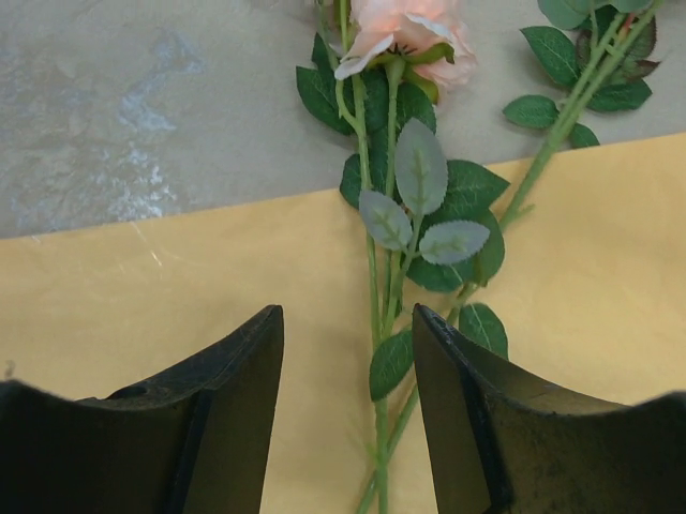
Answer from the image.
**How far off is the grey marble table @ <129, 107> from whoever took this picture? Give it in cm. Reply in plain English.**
Measured from the camera, the grey marble table @ <129, 107> is 22.2 centimetres away.

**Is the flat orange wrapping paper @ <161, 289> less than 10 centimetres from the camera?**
no

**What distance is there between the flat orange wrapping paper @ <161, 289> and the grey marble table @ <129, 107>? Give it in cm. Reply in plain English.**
The vector from the flat orange wrapping paper @ <161, 289> to the grey marble table @ <129, 107> has a length of 9.9 centimetres.

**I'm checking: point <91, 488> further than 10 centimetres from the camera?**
no

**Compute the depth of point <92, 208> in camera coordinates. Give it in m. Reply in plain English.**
Point <92, 208> lies at roughly 0.215 metres from the camera.

